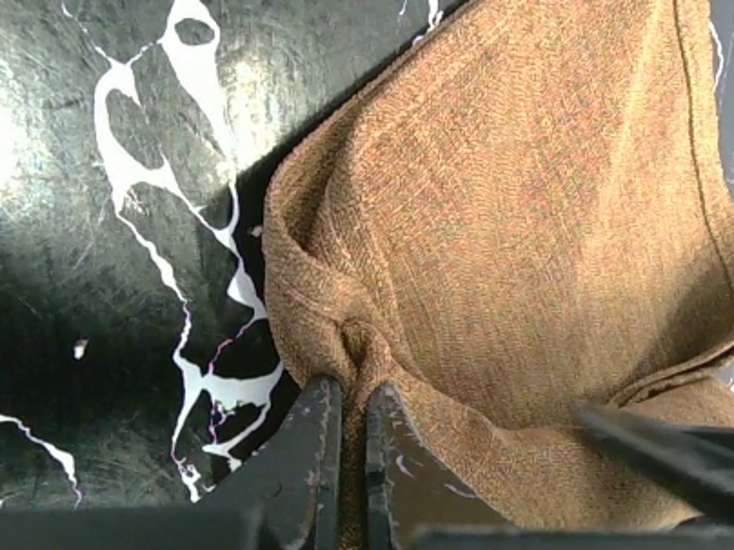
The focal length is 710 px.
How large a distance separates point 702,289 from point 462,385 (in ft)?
0.430

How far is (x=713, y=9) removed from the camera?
0.237 meters

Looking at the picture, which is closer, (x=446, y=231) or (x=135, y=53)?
(x=135, y=53)

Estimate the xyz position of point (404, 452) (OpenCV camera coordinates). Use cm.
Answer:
(0.6, 2.7, 10.6)

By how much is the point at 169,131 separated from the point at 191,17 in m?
0.019

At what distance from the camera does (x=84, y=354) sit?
0.397 feet

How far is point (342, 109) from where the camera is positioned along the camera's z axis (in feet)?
0.471

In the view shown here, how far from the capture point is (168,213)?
12.5cm

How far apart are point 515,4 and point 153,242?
102mm

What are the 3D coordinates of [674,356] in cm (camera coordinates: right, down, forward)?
(11.5, 3.1, 26.3)

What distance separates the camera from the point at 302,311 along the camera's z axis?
13.8 cm

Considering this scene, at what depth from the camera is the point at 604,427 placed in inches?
7.18

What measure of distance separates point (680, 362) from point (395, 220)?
0.524 feet

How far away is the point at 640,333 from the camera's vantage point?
24.8cm

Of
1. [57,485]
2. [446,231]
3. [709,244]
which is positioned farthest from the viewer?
[709,244]

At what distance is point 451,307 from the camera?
0.589 ft

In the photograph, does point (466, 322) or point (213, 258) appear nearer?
point (213, 258)

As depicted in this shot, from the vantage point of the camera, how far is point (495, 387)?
19.8 cm

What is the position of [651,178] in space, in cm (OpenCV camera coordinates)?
(9.3, -3.1, 23.3)

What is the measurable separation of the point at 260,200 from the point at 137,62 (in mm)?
34

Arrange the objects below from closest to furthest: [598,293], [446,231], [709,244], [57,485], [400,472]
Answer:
[400,472] < [57,485] < [446,231] < [598,293] < [709,244]

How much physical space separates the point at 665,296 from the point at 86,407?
0.206m
